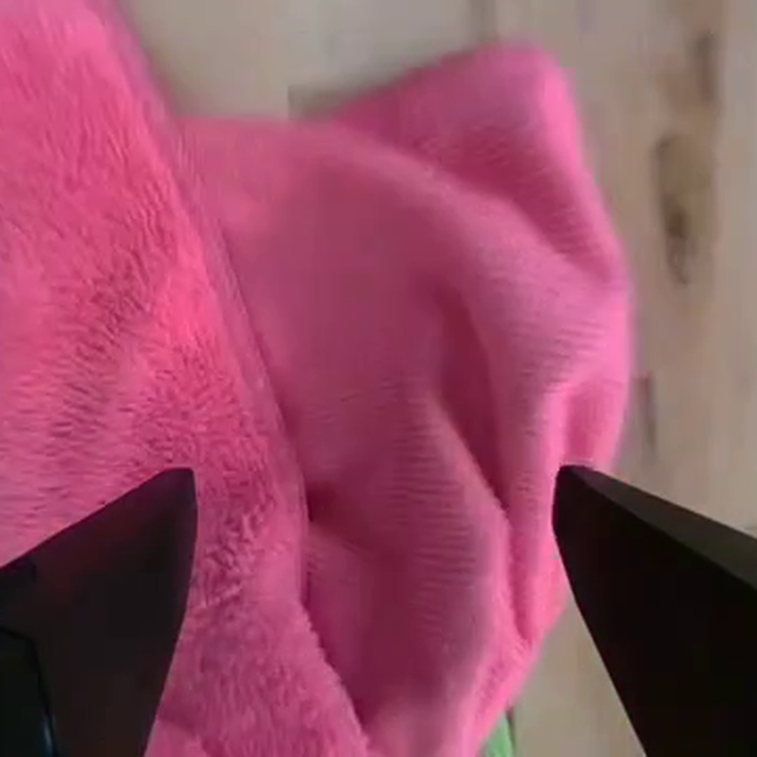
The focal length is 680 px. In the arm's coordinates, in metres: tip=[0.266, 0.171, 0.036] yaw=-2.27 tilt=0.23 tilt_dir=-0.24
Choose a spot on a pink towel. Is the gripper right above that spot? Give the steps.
Pink towel: at (331, 421)
Spot straight below the gripper: (387, 453)
Offset right in the picture ≈ -0.012 m
Offset up in the picture ≈ 0.005 m
Picture right, in the arm's axes = (cos(yaw), sin(yaw)) = (cos(-2.27), sin(-2.27)) = (-0.644, -0.765)
Picture up, in the arm's axes = (-sin(yaw), cos(yaw)) = (0.765, -0.644)
Move = offset right × picture right + offset up × picture up = -0.012 × (-0.644, -0.765) + 0.005 × (0.765, -0.644) = (0.012, 0.006) m
Goal = tip + move = (0.266, 0.171) + (0.012, 0.006) = (0.278, 0.177) m
Distance to move = √(0.012² + 0.006²) = 0.013 m
Lined up (within 0.02 m)? 0.013 < 0.02, so yes
